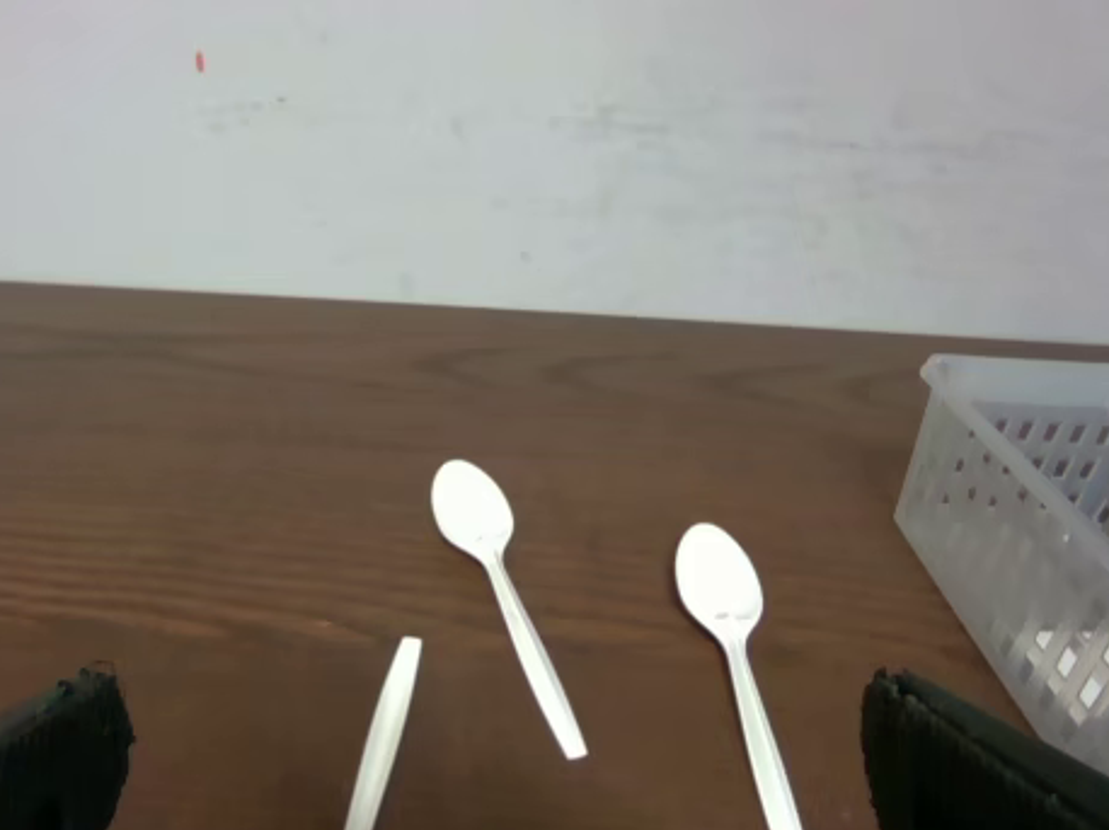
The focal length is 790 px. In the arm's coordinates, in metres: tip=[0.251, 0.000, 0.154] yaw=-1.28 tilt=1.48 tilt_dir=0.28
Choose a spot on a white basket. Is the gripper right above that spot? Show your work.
White basket: pixel (1049, 523)
Where the gripper would land: below the picture
Error right in the picture ≈ 0.211 m
Error up in the picture ≈ 0.160 m
Picture right, in the arm's axes = (cos(yaw), sin(yaw)) = (cos(-1.28), sin(-1.28)) = (0.287, -0.958)
Picture up, in the arm's axes = (-sin(yaw), cos(yaw)) = (0.958, 0.287)
Move = error right · picture right + error up · picture up = 0.211 · (0.287, -0.958) + 0.160 · (0.958, 0.287) = (0.214, -0.156) m
Goal = tip + move = (0.251, 0.000) + (0.214, -0.156) = (0.465, -0.156) m
Distance to move = √(0.214² + (-0.156)²) = 0.265 m
Lined up (within 0.02 m)? 0.265 ≥ 0.02, so no
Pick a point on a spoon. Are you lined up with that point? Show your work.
Spoon: pixel (715, 577)
Where the gripper would land: below the picture
Error right in the picture ≈ 0.115 m
Error up in the picture ≈ 0.207 m
Picture right, in the arm's axes = (cos(yaw), sin(yaw)) = (cos(-1.28), sin(-1.28)) = (0.287, -0.958)
Picture up, in the arm's axes = (-sin(yaw), cos(yaw)) = (0.958, 0.287)
Move = error right · picture right + error up · picture up = 0.115 · (0.287, -0.958) + 0.207 · (0.958, 0.287) = (0.231, -0.051) m
Goal = tip + move = (0.251, 0.000) + (0.231, -0.051) = (0.482, -0.051) m
Distance to move = √(0.231² + (-0.051)²) = 0.237 m
Lined up (within 0.02 m)? 0.237 ≥ 0.02, so no
